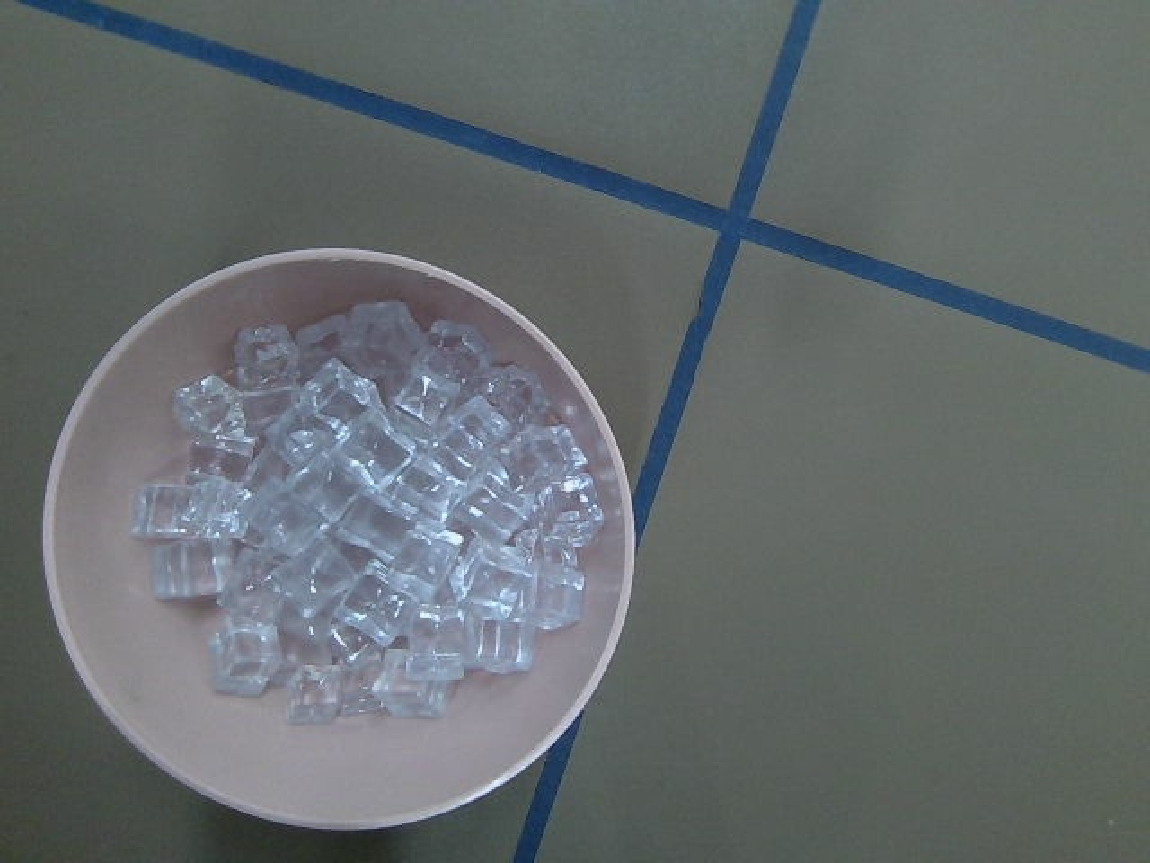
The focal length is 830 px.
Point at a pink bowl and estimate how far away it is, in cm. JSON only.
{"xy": [365, 772], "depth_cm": 32.0}
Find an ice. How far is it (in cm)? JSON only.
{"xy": [189, 567], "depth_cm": 32.9}
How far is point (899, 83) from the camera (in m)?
0.368
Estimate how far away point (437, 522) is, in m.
0.327
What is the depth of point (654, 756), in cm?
39.3
